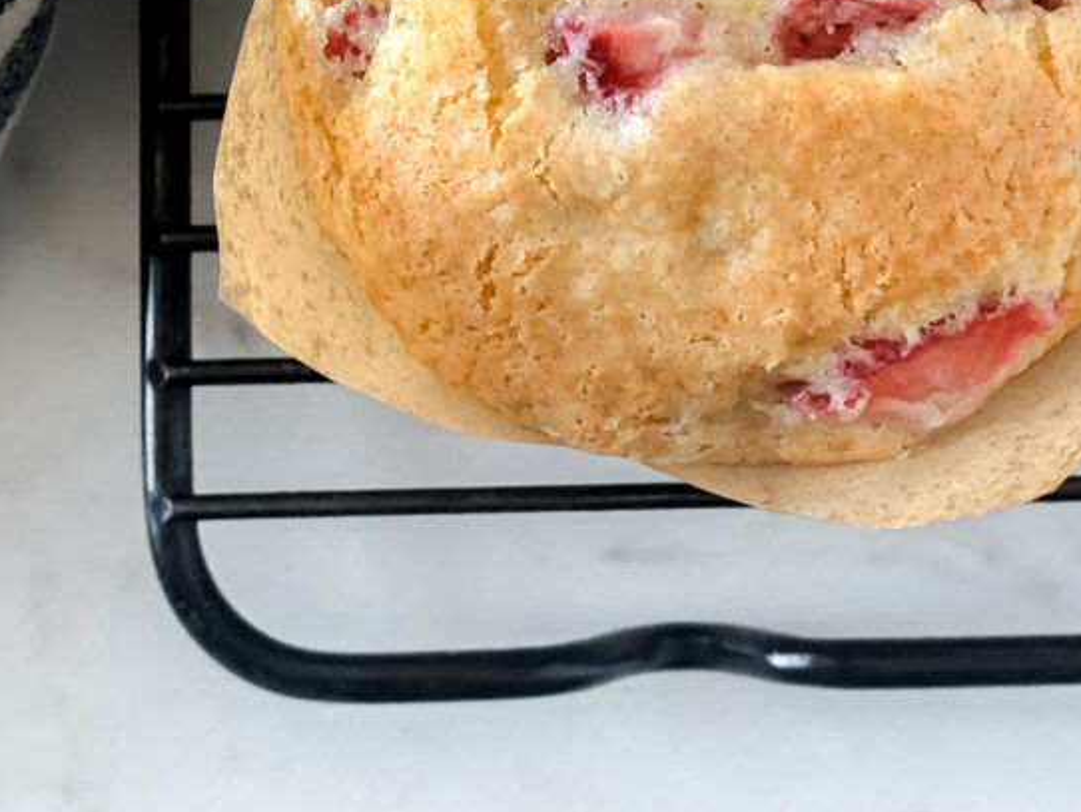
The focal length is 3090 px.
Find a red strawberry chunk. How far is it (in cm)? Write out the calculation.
Pixel: (926, 366)
Endpoints: (790, 409), (1062, 316)
Apparent size = √((1062 − 790)² + (409 − 316)²) = 287 px
Actual size ≈ 2.4 cm
Distance from the camera = focal length × actual size / apparent size = 3090 × 2.4 / 287 = 25.8 cm
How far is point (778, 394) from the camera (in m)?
0.26
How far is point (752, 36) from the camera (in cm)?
25.6
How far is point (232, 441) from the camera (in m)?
0.31
